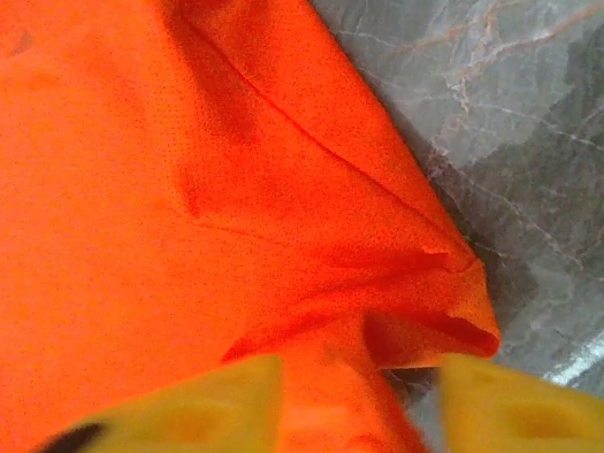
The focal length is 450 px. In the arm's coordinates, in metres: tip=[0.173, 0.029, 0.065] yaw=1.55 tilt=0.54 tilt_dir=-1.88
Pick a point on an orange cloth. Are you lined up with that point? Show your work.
Orange cloth: pixel (208, 193)
Where the gripper would land: (437, 287)
Error right in the image ~ -0.067 m
Error up in the image ~ 0.024 m
Image right, in the arm's axes = (cos(yaw), sin(yaw)) = (cos(1.55), sin(1.55)) = (0.021, 1.000)
Image up, in the arm's axes = (-sin(yaw), cos(yaw)) = (-1.000, 0.021)
Move = error right * image right + error up * image up = -0.067 * (0.021, 1.000) + 0.024 * (-1.000, 0.021) = (-0.025, -0.066) m
New position = tip + move = (0.173, 0.029) + (-0.025, -0.066) = (0.148, -0.037) m
Distance to move = sqrt((-0.025)**2 + (-0.066)**2) = 0.071 m
Lined up (within 0.02 m)? 0.071 >= 0.02, so no
